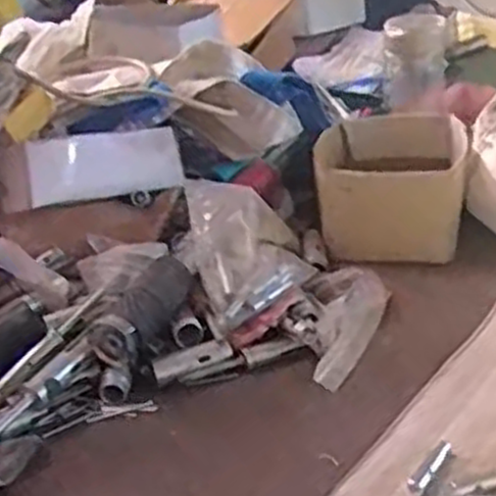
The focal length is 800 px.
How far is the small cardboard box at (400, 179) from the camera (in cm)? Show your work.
Edge pixels: (314, 176), (466, 176)
True size ≈ 15.6 cm
Size in pixels = 466 − 314 = 152 px
Depth = focal length × true size / size in pixels = 800 × 15.6 / 152 = 82.1 cm
